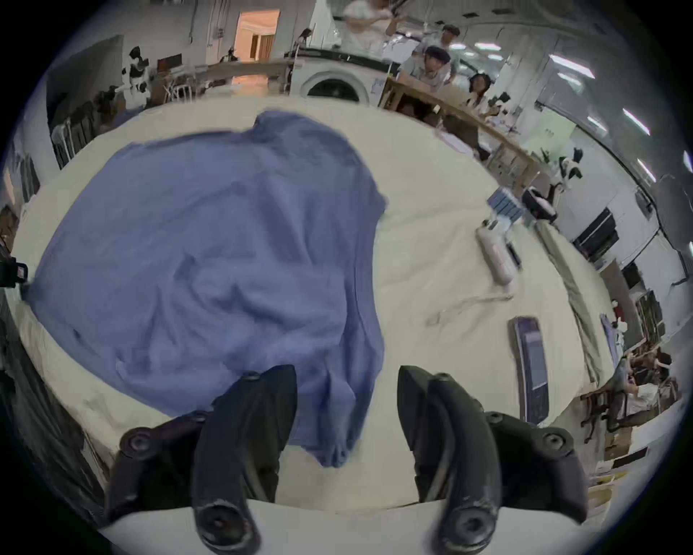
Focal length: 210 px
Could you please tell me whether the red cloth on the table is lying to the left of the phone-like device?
Yes, but the cloth is blue.
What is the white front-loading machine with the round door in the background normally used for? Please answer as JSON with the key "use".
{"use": "washing clothes"}
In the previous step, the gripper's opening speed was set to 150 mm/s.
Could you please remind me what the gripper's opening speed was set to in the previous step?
The gripper's opening speed was set to 150 mm/s.
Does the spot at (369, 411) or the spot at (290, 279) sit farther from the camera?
The spot at (290, 279)
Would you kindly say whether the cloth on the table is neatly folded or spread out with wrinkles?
Spread out with wrinkles.
